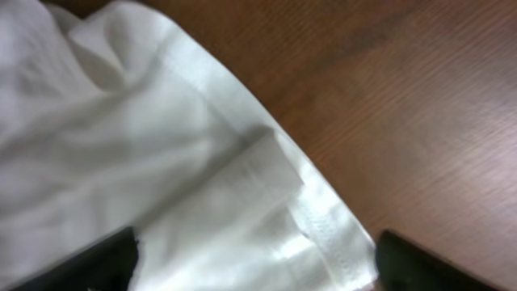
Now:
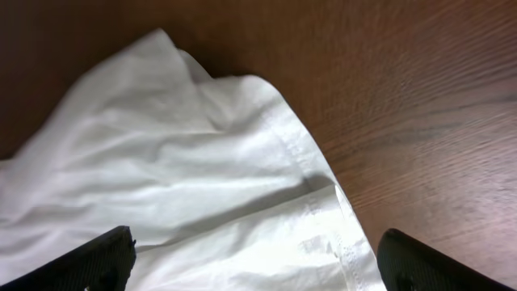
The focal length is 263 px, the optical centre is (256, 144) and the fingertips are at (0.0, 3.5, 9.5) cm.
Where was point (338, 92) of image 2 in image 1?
[249, 7]
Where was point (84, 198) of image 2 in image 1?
out of view
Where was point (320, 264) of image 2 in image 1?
[289, 254]
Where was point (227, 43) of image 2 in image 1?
out of view
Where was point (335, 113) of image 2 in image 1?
[254, 34]
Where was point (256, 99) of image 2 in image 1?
[146, 37]
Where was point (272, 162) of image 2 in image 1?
[193, 121]
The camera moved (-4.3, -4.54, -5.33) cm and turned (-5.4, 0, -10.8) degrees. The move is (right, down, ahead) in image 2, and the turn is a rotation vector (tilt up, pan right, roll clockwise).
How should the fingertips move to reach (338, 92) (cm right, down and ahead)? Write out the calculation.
Same point in image 1: (249, 7)
Lens distortion: small
With the camera's turn undone = (249, 7) rotated by (5.4, 0, 10.8) degrees = (278, -25)
Disparity in y = -25 - 92 = -117 px
Pixels from centre = -25 - 144 = -169 px
Depth = (focal length * move down - pixels from centre * move ahead) / disparity = (263 * (-4.54) - (-169) * (-5.33)) / (-117) = (-1194.02 - 900.77) / (-117) = -2094.79 / (-117) = 17.9 cm
Right of the camera = (x - centre x) * depth / focal length = (338 - 256) * 17.9 / 263 = 5.6 cm
Down from the camera = (y - centre y) * depth / focal length = (92 - 144) * 17.9 / 263 = -3.5 cm
Offset = (right, down, depth) - fingertips = (5.6, -3.5, 17.9) - (0.0, 3.5, 9.5) = (5.6, -7.0, 8.4) cm
Between the fingers? no
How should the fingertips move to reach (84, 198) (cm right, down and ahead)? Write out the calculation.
Same point in image 1: out of view, so can't triangulate
Depth by eye ≈ 24.9 cm
Right of the camera ≈ -16.5 cm
Down from the camera ≈ 5.2 cm
Offset = (right, down, depth) - fingertips = (-16.5, 5.2, 24.9) - (0.0, 3.5, 9.5) = (-16.5, 1.7, 15.4) cm
Between the fingers? no
